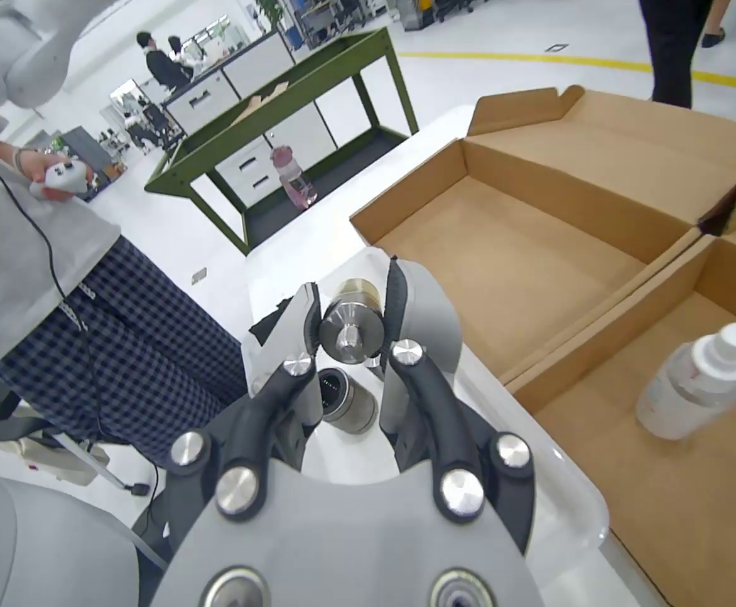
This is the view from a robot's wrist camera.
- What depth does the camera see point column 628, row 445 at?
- I'd say 22.4 cm.
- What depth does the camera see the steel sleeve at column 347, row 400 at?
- I'd say 28.2 cm.
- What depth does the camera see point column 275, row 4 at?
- I'd say 404.5 cm.
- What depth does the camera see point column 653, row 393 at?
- I'd say 19.2 cm.
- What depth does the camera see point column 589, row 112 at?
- I'd say 43.8 cm.
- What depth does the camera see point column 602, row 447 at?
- I'd say 23.1 cm.
